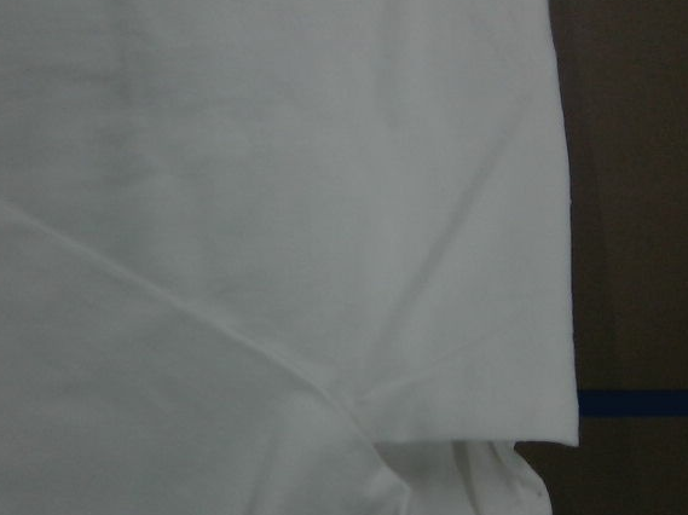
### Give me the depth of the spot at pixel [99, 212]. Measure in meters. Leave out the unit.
0.188

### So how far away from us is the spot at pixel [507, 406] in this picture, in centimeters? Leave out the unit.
17.0

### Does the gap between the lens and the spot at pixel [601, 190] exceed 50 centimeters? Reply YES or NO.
NO

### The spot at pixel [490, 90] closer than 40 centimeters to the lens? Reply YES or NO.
YES

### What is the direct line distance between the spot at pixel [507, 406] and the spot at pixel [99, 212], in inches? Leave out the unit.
5.7

